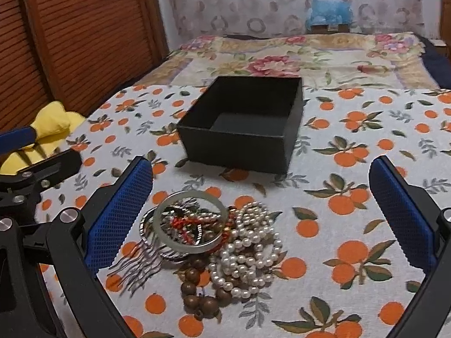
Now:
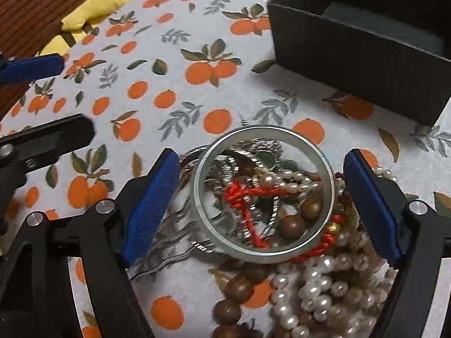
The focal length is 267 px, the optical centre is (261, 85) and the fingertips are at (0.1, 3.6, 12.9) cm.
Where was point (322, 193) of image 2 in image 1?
[222, 218]
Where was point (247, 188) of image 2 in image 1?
[183, 221]
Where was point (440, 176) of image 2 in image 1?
[295, 198]
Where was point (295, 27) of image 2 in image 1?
[194, 137]
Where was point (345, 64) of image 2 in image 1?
[224, 153]
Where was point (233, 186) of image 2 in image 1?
[175, 220]
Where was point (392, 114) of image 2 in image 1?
[260, 173]
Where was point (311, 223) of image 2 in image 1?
[218, 232]
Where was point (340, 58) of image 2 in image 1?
[221, 150]
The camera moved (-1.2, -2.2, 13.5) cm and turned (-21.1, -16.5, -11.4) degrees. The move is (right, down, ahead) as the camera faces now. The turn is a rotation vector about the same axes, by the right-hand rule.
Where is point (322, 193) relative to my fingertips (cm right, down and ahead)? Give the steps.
In image 1: (222, 218)
Lens distortion: too large to triangulate
Depth ≈ 12.2 cm
Right of the camera ≈ 3.0 cm
Down from the camera ≈ 5.4 cm
Offset = (right, down, depth) - fingertips = (3.0, 5.4, 12.2) - (0.1, 3.6, 12.9) = (2.9, 1.8, -0.7) cm
Between the fingers? maybe
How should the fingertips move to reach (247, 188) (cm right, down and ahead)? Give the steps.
In image 1: (183, 221)
Lens distortion: too large to triangulate
Depth ≈ 12.0 cm
Right of the camera ≈ -0.7 cm
Down from the camera ≈ 4.9 cm
Offset = (right, down, depth) - fingertips = (-0.7, 4.9, 12.0) - (0.1, 3.6, 12.9) = (-0.8, 1.3, -0.9) cm
Between the fingers? yes
